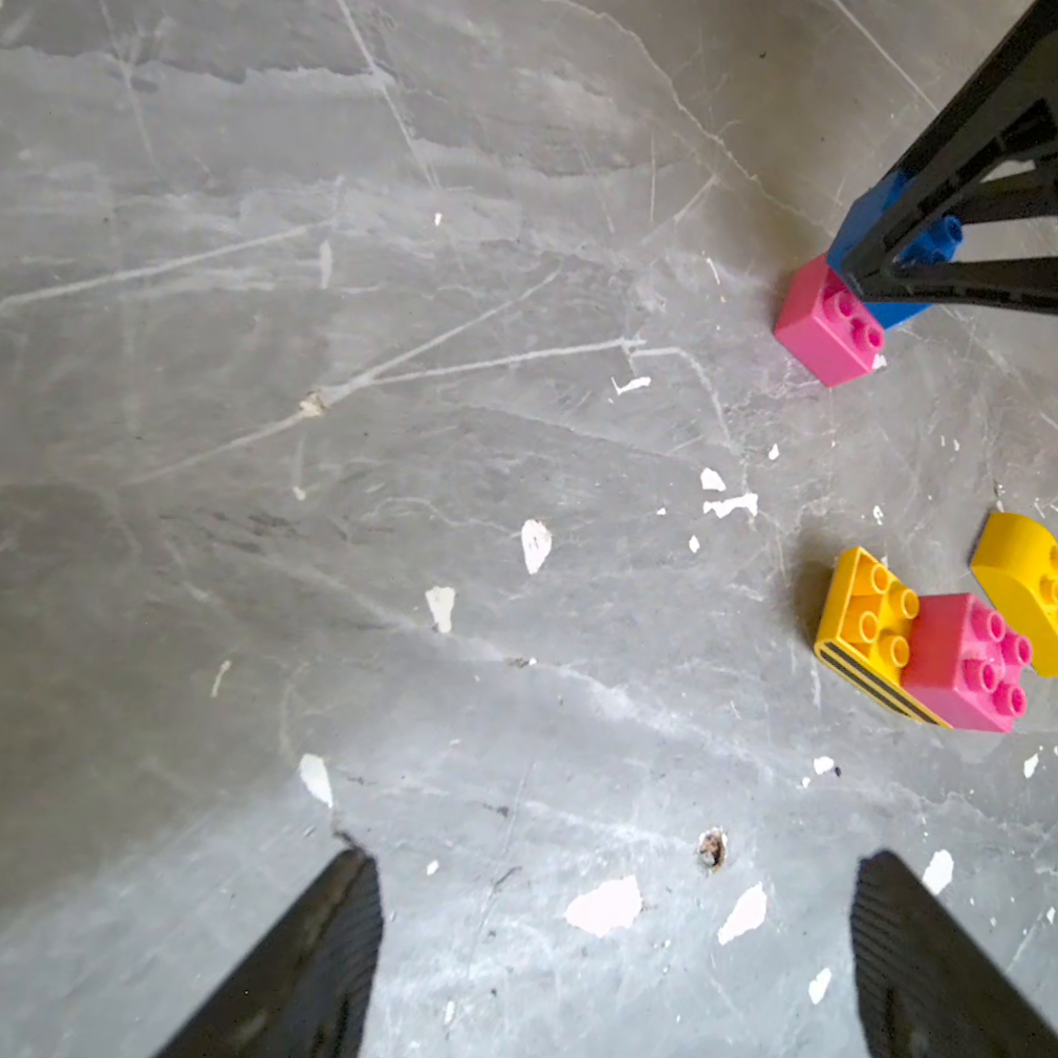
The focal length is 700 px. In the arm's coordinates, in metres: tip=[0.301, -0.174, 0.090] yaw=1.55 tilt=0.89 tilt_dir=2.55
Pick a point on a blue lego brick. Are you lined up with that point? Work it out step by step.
Blue lego brick: at (864, 214)
Spot straight below the gripper: (416, 806)
Offset right in the image ≈ 0.119 m
Offset up in the image ≈ 0.159 m
Image right, in the arm's axes = (cos(yaw), sin(yaw)) = (cos(1.55), sin(1.55)) = (0.021, 1.000)
Image up, in the arm's axes = (-sin(yaw), cos(yaw)) = (-1.000, 0.021)
Move = offset right * image right + offset up * image up = 0.119 * (0.021, 1.000) + 0.159 * (-1.000, 0.021) = (-0.157, 0.122) m
New position = tip + move = (0.301, -0.174) + (-0.157, 0.122) = (0.144, -0.052) m
Distance to move = sqrt((-0.157)^2 + 0.122^2) = 0.199 m
Lined up (within 0.02 m)? 0.199 >= 0.02, so no
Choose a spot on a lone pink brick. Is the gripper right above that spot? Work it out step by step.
Lone pink brick: at (825, 325)
Spot straight below the gripper: (416, 806)
Offset right in the image ≈ 0.124 m
Offset up in the image ≈ 0.134 m
Image right, in the arm's axes = (cos(yaw), sin(yaw)) = (cos(1.55), sin(1.55)) = (0.021, 1.000)
Image up, in the arm's axes = (-sin(yaw), cos(yaw)) = (-1.000, 0.021)
Move = offset right * image right + offset up * image up = 0.124 * (0.021, 1.000) + 0.134 * (-1.000, 0.021) = (-0.131, 0.127) m
New position = tip + move = (0.301, -0.174) + (-0.131, 0.127) = (0.170, -0.047) m
Distance to move = sqrt((-0.131)^2 + 0.127^2) = 0.182 m
Lined up (within 0.02 m)? 0.182 >= 0.02, so no
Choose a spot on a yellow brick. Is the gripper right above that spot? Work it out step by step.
Yellow brick: at (864, 613)
Spot straight below the gripper: (416, 806)
Offset right in the image ≈ 0.129 m
Offset up in the image ≈ 0.044 m
Image right, in the arm's axes = (cos(yaw), sin(yaw)) = (cos(1.55), sin(1.55)) = (0.021, 1.000)
Image up, in the arm's axes = (-sin(yaw), cos(yaw)) = (-1.000, 0.021)
Move = offset right * image right + offset up * image up = 0.129 * (0.021, 1.000) + 0.044 * (-1.000, 0.021) = (-0.041, 0.130) m
New position = tip + move = (0.301, -0.174) + (-0.041, 0.130) = (0.260, -0.044) m
Distance to move = sqrt((-0.041)^2 + 0.130^2) = 0.136 m
Lined up (within 0.02 m)? 0.136 >= 0.02, so no
